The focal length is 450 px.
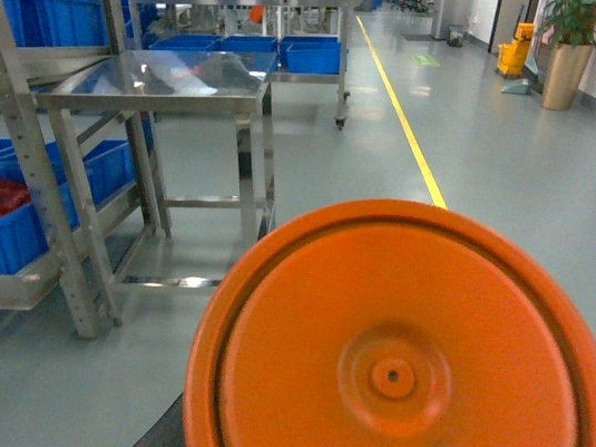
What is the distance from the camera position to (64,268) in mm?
1287

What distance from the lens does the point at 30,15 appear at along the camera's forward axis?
1287 mm

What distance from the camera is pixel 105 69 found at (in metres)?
1.343

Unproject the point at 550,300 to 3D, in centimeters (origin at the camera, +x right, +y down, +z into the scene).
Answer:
(4.0, 1.2, 7.1)

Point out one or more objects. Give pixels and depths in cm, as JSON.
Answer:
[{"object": "orange cap", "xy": [399, 365], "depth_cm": 7.6}]

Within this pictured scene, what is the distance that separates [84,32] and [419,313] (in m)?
1.708

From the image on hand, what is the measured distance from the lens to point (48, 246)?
50.94 inches

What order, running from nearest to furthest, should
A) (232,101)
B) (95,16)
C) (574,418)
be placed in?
(574,418) < (232,101) < (95,16)

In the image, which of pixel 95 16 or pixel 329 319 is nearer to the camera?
pixel 329 319

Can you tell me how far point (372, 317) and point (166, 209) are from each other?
1.953m

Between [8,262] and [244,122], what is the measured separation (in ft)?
2.339

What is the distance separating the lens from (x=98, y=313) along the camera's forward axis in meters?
1.509

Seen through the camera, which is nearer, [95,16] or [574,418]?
[574,418]

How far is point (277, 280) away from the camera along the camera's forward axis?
3.02 inches

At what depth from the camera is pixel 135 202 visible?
73.99 inches

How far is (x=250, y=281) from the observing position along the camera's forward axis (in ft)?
0.249

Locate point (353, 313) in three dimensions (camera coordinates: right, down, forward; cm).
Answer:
(1.0, 1.6, 7.8)

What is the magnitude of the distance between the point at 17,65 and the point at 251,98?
0.534 meters
